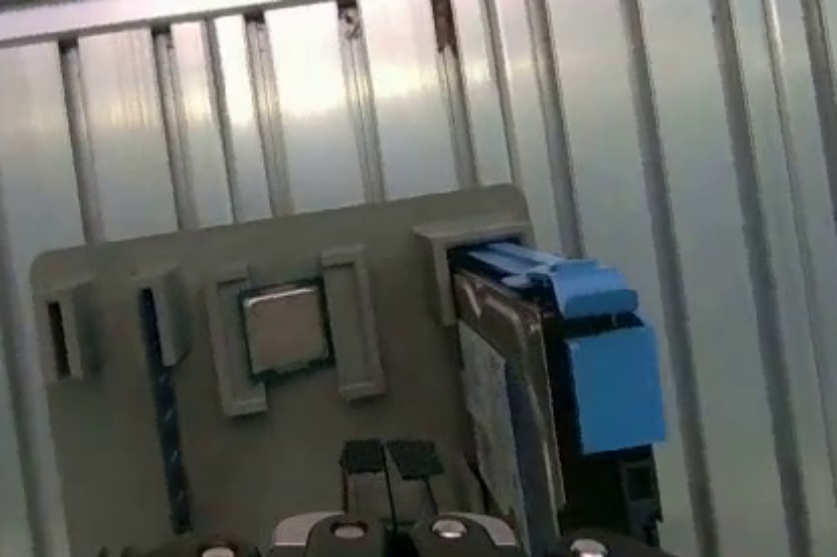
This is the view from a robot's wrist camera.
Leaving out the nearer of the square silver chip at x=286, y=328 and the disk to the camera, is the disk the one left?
no

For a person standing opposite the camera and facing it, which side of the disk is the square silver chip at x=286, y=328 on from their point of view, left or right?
right

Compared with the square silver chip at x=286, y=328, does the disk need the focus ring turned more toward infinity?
no

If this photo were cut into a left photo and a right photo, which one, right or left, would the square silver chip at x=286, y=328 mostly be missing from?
right

